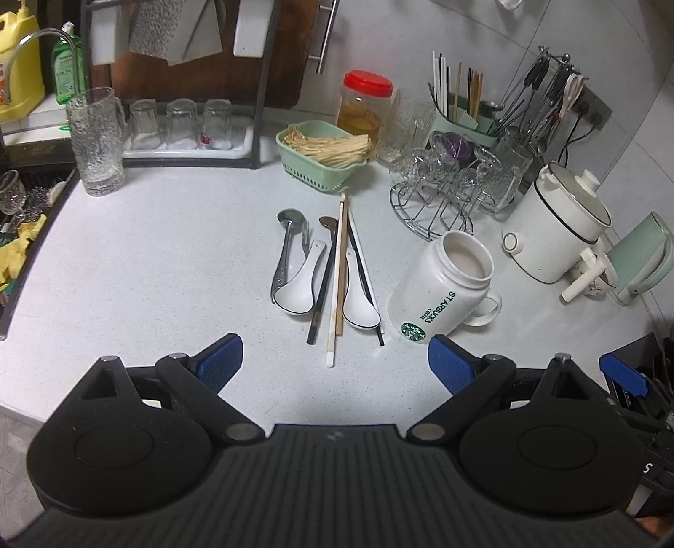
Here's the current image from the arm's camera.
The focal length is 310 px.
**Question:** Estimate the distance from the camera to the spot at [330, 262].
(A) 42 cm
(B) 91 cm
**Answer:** A

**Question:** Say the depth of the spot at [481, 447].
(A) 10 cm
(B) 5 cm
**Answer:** B

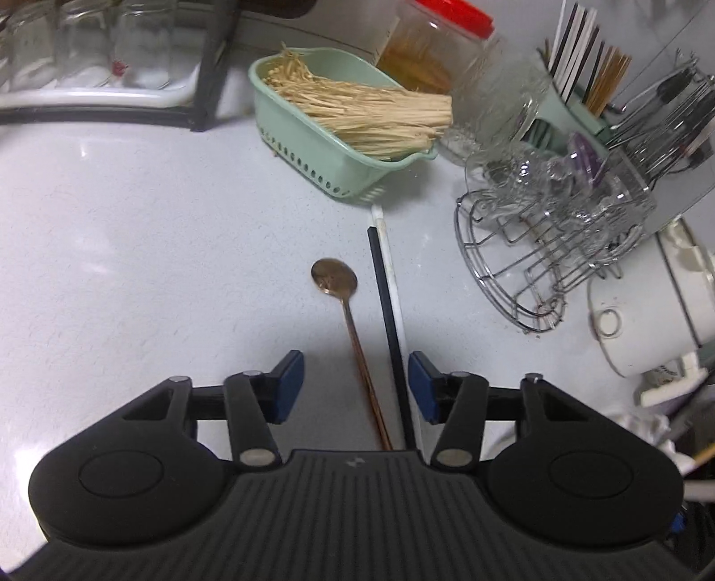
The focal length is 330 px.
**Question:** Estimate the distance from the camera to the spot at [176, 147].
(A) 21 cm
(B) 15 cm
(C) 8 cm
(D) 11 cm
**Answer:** A

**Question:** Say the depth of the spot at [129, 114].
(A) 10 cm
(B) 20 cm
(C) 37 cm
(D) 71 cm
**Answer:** B

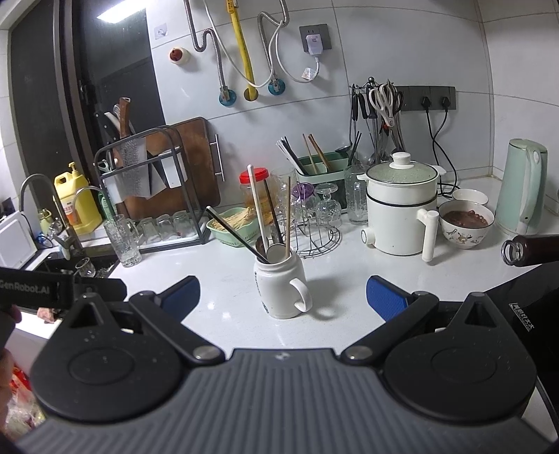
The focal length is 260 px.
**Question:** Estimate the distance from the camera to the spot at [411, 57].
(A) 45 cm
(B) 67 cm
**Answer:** B

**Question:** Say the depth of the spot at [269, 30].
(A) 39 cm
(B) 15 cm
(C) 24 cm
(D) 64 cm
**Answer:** D

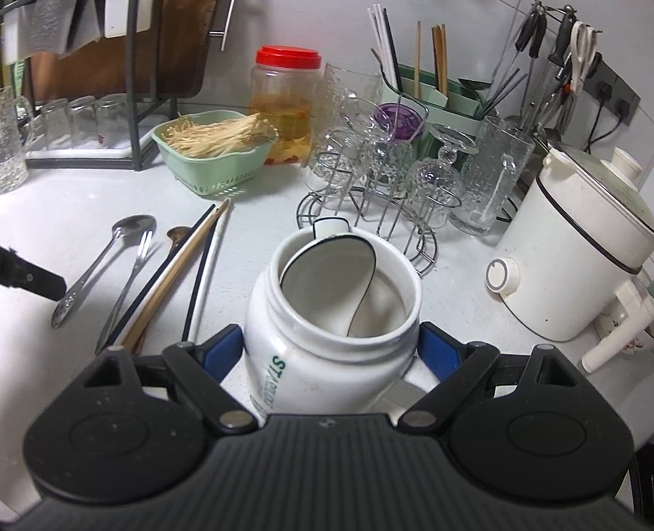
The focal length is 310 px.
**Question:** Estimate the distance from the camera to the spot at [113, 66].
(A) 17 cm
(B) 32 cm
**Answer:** B

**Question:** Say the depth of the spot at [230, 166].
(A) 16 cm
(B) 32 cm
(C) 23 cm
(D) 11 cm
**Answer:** B

